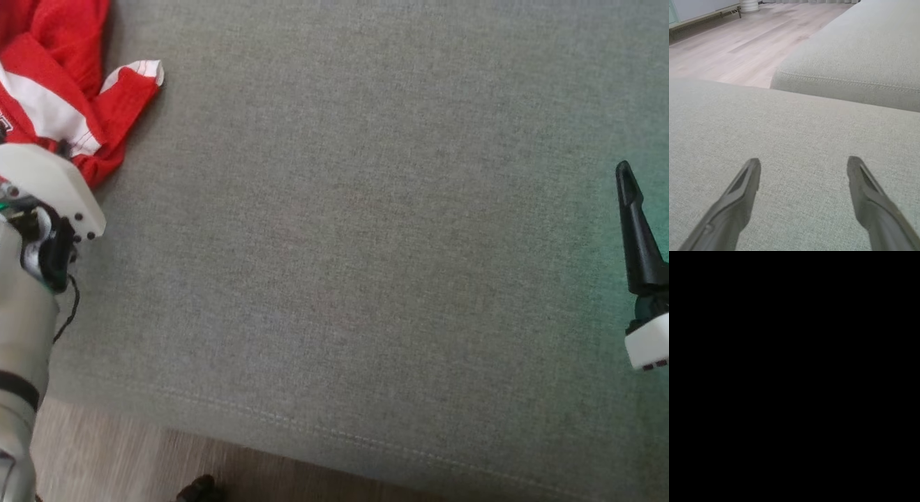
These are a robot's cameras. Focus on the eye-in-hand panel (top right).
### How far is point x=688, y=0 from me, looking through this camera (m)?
~2.295 meters

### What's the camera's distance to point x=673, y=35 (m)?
~2.373 meters

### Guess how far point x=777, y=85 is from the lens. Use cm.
~58.5 centimeters

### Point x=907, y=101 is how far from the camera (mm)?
~452 millimeters

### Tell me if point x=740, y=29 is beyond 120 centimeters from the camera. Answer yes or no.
yes

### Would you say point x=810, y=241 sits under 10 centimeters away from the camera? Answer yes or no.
no

